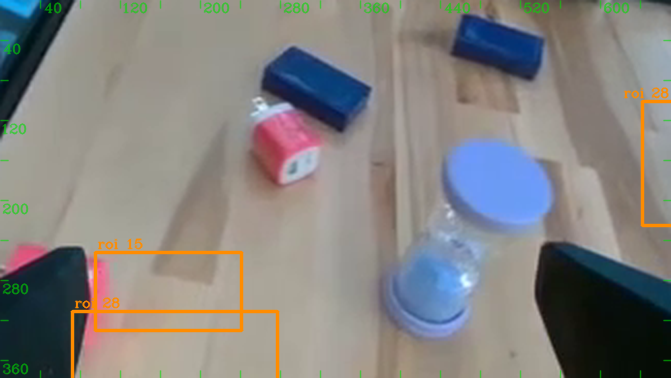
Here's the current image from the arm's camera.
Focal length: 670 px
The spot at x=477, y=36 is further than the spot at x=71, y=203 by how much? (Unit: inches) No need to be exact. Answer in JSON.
{"result_in": 6}
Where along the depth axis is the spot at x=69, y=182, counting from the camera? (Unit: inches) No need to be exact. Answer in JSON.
{"result_in": 14}
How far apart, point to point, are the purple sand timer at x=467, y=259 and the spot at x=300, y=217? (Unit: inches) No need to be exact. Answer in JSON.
{"result_in": 4}
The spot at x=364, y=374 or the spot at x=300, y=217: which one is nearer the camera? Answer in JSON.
{"result": "spot at x=364, y=374"}
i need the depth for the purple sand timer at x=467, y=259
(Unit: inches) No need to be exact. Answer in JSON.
{"result_in": 12}
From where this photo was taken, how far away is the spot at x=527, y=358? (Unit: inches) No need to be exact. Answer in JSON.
{"result_in": 14}
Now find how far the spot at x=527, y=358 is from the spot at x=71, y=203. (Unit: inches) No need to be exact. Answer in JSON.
{"result_in": 10}
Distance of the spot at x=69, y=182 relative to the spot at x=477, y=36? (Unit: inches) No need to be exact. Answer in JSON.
{"result_in": 12}
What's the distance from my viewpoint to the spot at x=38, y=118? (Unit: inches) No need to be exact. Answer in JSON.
{"result_in": 15}
